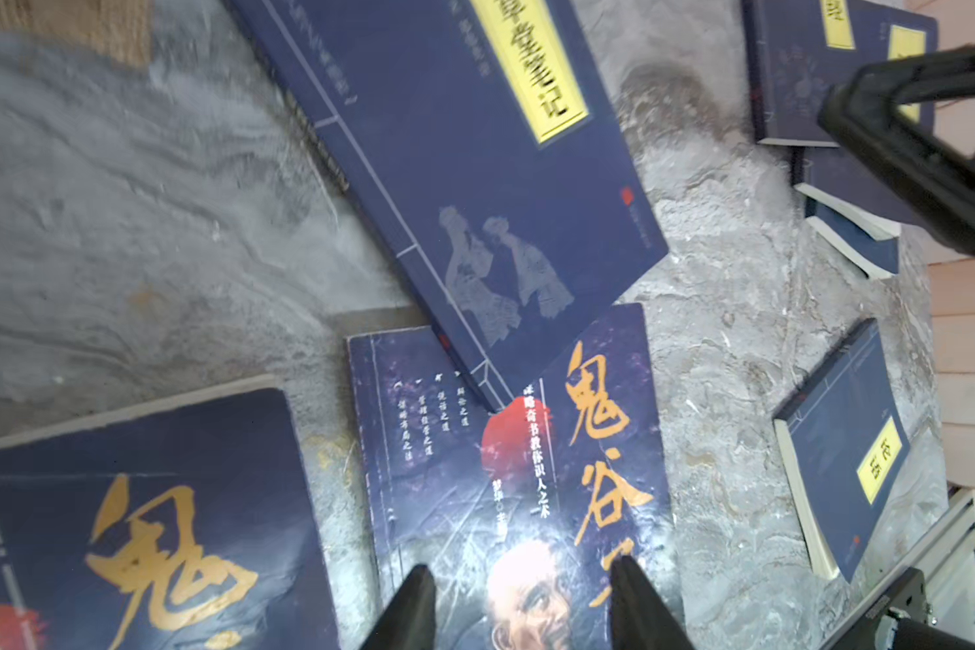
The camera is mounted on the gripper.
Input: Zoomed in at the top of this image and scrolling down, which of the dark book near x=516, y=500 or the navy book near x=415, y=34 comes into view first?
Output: The navy book.
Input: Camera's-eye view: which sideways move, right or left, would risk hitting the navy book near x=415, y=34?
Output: Left.
